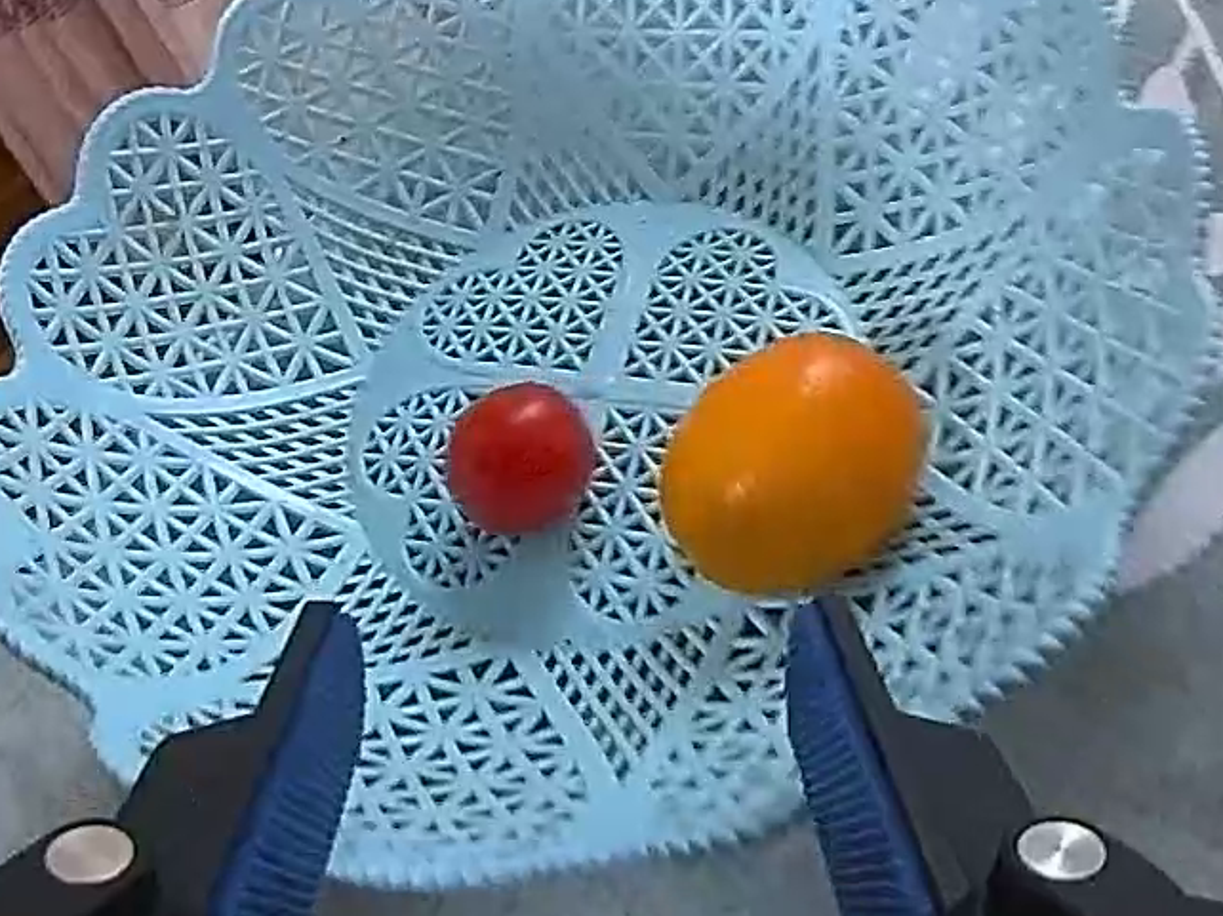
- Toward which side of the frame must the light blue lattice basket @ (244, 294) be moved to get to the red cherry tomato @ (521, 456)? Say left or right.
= right
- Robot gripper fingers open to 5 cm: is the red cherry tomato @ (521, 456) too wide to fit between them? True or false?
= False
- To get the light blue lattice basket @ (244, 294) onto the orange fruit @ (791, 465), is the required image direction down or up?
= down
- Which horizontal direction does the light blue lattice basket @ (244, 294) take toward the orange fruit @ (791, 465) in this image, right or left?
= right
